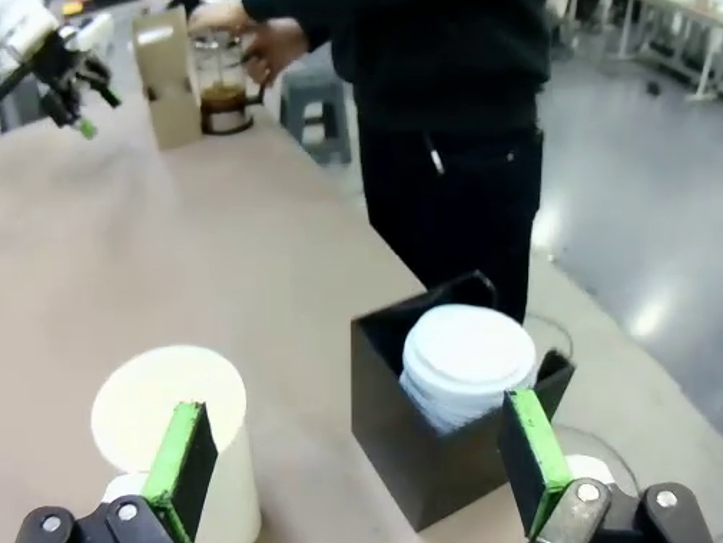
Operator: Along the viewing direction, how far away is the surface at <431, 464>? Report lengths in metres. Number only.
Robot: 0.303
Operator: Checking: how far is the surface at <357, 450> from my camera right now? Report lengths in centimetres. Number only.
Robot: 42.8
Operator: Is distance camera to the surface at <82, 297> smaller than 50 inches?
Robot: Yep.
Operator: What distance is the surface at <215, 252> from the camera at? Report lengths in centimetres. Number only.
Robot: 63.4
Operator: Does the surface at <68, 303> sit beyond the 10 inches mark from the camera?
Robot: Yep.
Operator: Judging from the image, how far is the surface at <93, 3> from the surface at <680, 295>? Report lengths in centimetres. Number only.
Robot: 279.8
